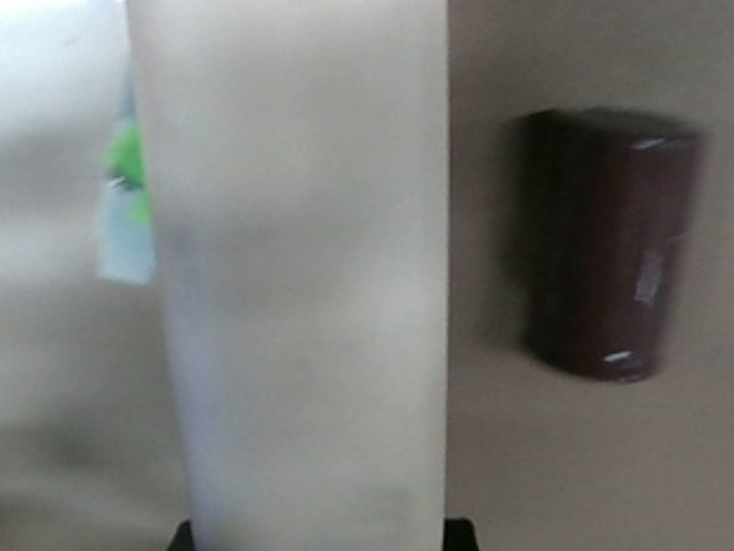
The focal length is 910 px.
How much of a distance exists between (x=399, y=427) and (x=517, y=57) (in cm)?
9.8

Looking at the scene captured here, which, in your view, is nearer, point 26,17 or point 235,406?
point 235,406

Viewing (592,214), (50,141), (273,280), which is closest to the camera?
(273,280)

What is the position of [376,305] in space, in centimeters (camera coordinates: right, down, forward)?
(0.1, 0.4, 10.9)

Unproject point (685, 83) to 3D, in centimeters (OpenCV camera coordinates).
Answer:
(6.5, -3.9, 18.1)

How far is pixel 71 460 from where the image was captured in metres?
0.234

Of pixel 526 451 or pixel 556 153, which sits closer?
pixel 556 153

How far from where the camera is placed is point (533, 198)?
0.195 m

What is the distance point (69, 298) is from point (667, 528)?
0.496ft

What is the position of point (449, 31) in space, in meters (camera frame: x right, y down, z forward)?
(0.017, -0.051, 0.187)

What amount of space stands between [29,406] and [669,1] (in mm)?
177

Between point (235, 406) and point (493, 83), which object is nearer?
point (235, 406)

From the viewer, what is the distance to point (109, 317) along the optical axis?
21.6 cm

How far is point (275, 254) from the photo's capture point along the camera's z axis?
0.105 metres

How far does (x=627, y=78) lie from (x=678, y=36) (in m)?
0.013

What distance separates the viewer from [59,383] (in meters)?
0.225

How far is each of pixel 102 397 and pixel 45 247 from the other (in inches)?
1.56

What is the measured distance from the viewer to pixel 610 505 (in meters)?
0.216

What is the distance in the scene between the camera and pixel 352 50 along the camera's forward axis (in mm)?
96

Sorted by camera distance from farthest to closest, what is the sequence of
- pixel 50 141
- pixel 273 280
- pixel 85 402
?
pixel 85 402, pixel 50 141, pixel 273 280

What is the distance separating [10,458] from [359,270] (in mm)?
166

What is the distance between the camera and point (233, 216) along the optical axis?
103mm

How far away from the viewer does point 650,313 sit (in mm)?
181
